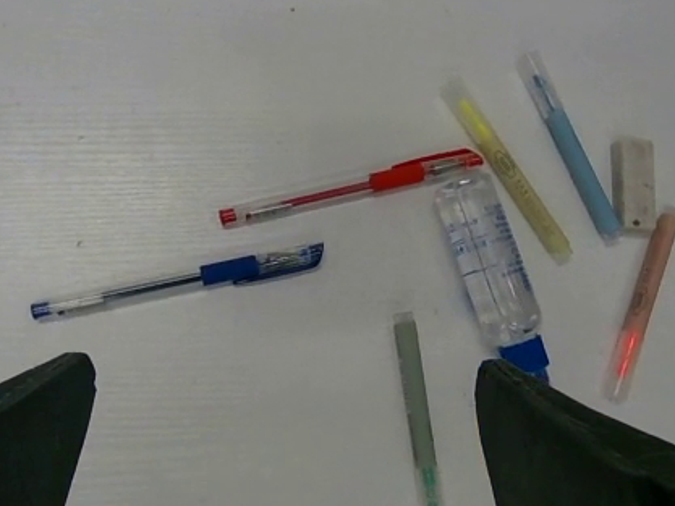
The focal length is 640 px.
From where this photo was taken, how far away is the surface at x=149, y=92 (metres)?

Relative to the camera, the surface at x=149, y=92 sits at a depth of 0.338 m.

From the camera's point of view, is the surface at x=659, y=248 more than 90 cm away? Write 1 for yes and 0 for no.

0

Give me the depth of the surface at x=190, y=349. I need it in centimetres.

Looking through the camera, the surface at x=190, y=349 is about 31.4 cm away.

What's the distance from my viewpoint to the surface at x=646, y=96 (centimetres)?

Seen from the camera, the surface at x=646, y=96 lies at a depth of 40.1 cm.

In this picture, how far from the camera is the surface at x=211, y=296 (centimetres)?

The distance between the lens and the surface at x=211, y=296 is 32.2 cm.

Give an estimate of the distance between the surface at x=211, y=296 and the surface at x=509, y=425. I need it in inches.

The segment joining the surface at x=211, y=296 and the surface at x=509, y=425 has a length of 8.7 in.

